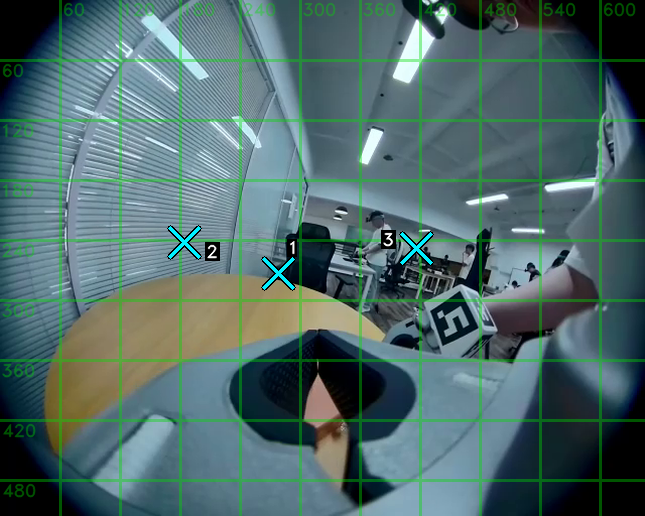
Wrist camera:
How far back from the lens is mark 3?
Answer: 5.38 meters
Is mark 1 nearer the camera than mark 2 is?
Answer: No
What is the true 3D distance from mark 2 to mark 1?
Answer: 0.67 meters
